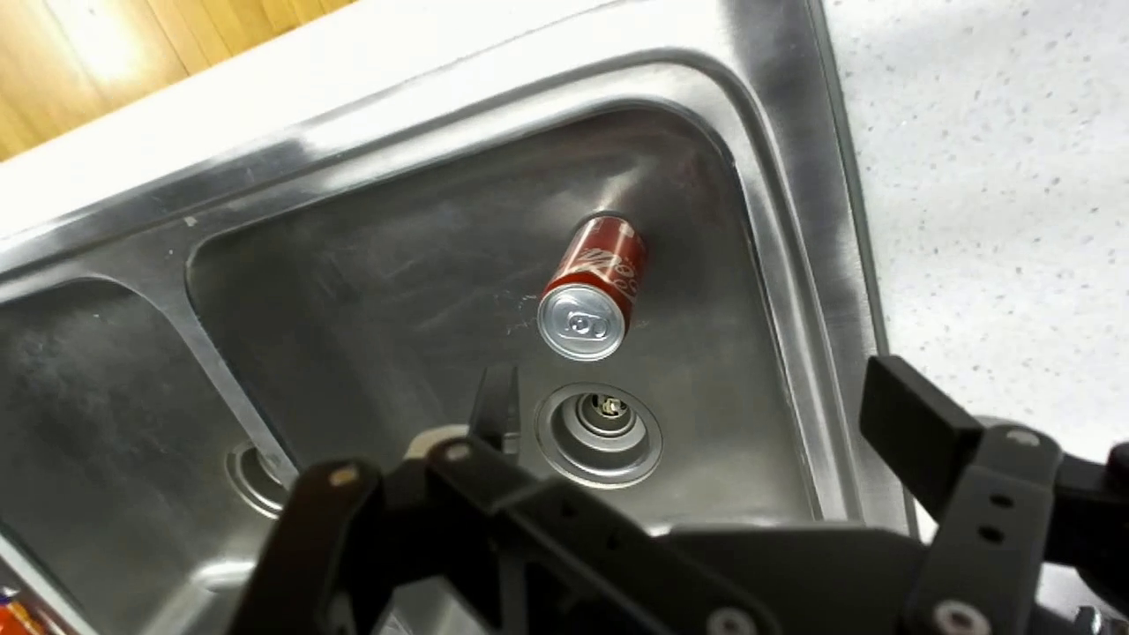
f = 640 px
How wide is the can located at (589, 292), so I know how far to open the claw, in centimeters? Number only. 5.1
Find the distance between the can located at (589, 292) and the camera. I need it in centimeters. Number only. 37.4
